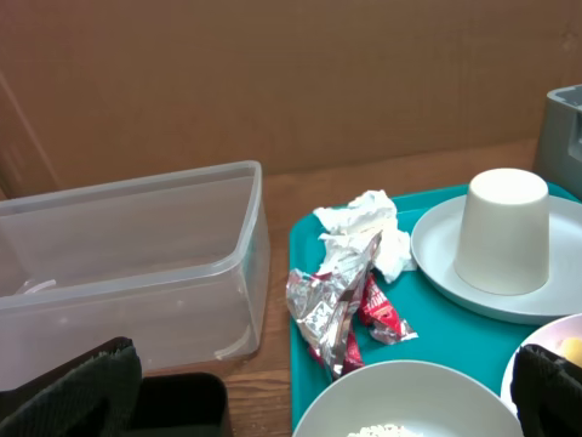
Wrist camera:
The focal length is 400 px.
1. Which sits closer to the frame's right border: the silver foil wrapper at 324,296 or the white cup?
The white cup
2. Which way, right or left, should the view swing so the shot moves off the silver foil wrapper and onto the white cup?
Right
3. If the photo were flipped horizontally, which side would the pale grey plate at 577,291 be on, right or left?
Left
